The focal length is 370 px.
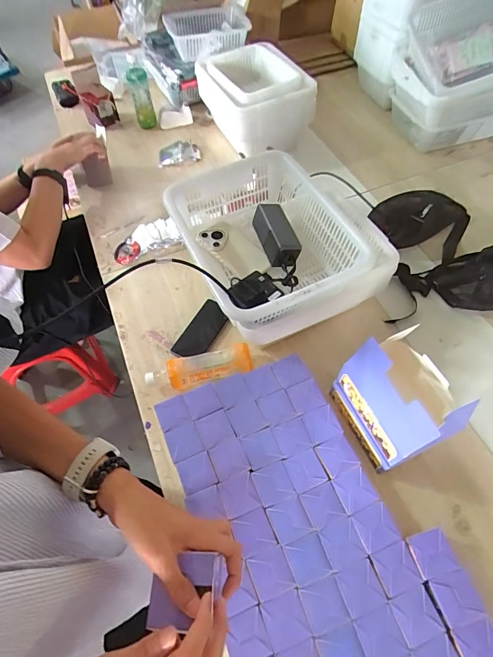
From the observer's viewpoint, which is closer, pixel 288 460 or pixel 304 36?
pixel 288 460

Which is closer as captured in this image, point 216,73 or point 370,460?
point 370,460

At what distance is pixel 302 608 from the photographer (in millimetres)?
550

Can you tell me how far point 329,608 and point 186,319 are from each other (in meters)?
0.61

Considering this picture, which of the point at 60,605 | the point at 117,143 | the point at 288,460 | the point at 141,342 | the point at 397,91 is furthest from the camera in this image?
the point at 117,143

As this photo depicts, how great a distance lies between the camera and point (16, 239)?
34.55 inches

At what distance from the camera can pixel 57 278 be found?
1144 mm

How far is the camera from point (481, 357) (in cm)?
82.2

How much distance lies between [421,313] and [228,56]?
0.97 metres

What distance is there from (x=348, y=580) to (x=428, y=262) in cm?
75.9

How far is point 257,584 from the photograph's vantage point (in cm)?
56.6

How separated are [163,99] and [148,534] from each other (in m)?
1.48

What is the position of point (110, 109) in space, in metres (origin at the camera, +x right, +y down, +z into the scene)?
(-0.459, -0.741, 1.264)

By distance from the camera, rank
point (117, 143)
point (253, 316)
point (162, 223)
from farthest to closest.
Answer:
point (117, 143) > point (162, 223) > point (253, 316)

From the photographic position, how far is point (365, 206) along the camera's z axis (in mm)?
1002

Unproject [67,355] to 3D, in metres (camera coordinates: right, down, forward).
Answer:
(-0.643, 0.097, 1.346)

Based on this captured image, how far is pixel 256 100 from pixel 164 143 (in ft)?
1.34

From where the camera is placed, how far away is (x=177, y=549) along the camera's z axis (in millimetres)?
347

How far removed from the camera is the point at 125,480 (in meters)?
0.37

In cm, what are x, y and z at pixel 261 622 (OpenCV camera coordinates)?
(2.3, 42.9, 54.4)

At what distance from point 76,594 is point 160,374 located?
0.46 m

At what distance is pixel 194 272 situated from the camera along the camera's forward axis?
924mm

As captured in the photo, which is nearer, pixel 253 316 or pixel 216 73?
pixel 253 316
